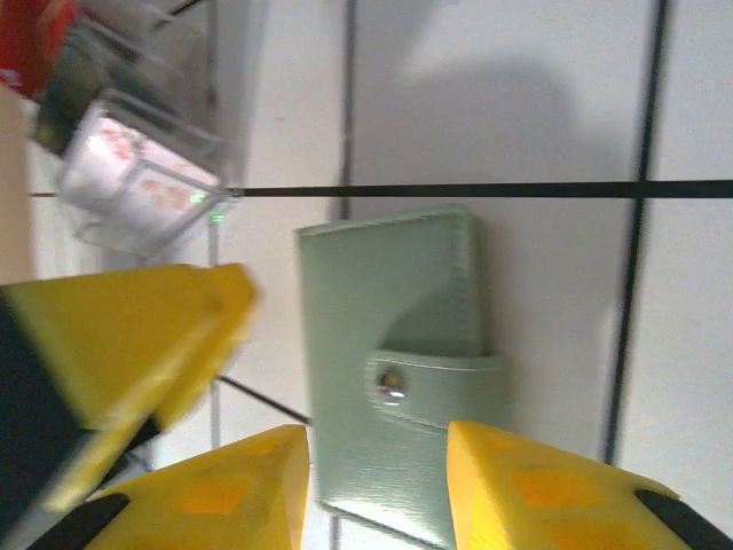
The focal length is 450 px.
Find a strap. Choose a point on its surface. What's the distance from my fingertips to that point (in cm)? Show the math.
Where the fingertips would meet: pixel (376, 446), depth ≈ 9.3 cm
Strap: pixel (420, 392), depth ≈ 12.6 cm
Ahead = object depth − fingertip depth = 12.6 − 9.3 = 3.3 cm
Right of the fingertips ≈ 1.3 cm
Down from the fingertips ≈ -0.3 cm
Distance = √(ahead² + right² + down²) = √(3.3² + 1.3² + (-0.3)²) = 3.6 cm
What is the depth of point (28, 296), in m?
0.091
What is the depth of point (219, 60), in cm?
22.6
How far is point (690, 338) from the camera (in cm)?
10.3
